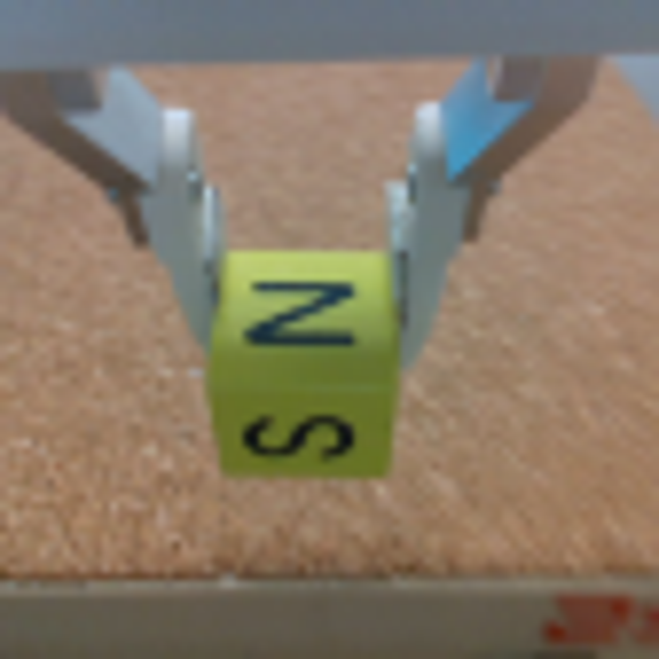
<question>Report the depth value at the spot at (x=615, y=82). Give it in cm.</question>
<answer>51.2cm</answer>
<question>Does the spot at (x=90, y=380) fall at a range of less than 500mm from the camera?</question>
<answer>yes</answer>
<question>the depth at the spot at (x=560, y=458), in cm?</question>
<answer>27.7cm</answer>
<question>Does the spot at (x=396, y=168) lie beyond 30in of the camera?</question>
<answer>no</answer>
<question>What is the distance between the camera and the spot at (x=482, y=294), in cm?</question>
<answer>34.5cm</answer>
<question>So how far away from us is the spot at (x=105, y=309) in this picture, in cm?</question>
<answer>33.0cm</answer>
